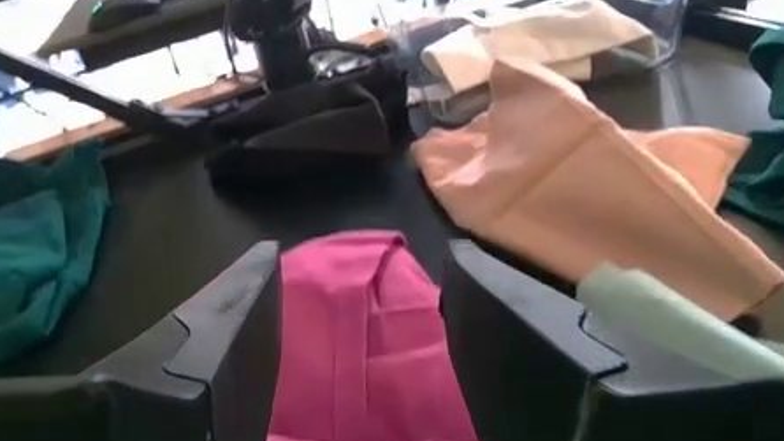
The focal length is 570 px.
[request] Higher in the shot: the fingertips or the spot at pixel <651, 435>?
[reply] In the shot, the fingertips appear higher than the spot at pixel <651, 435>.
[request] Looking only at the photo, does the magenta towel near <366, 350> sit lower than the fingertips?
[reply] Yes.
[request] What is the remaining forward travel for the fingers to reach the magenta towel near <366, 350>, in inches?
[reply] The magenta towel near <366, 350> is 3.8 in ahead.
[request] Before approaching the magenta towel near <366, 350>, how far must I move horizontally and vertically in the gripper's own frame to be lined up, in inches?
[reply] Move the gripper 0.4 in right and 3.8 in down.
